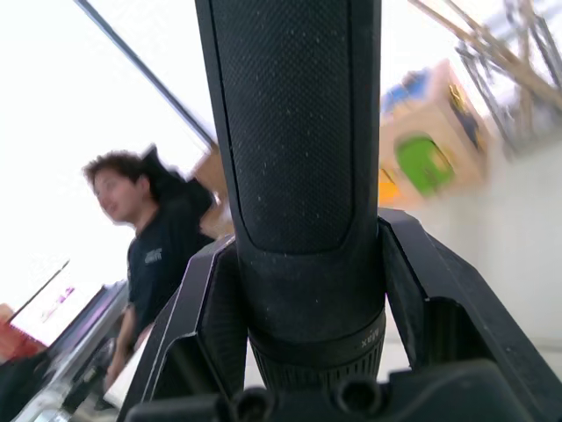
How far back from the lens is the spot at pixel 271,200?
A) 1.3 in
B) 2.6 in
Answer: B
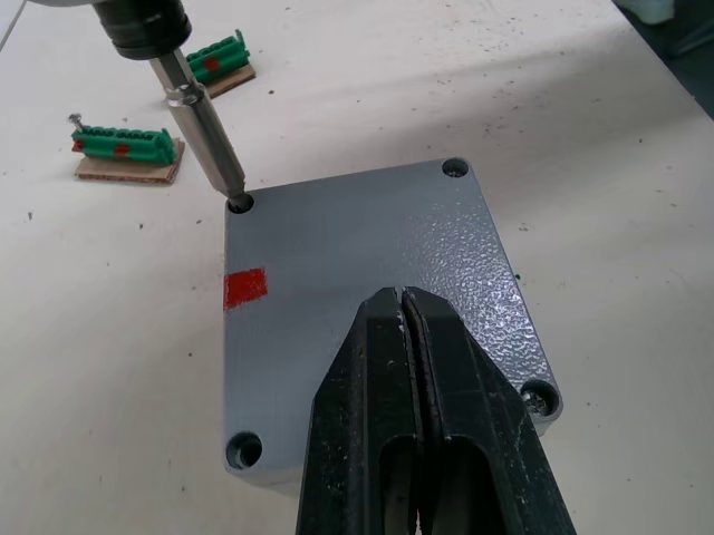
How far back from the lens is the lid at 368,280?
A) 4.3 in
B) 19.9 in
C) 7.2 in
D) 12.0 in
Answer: A
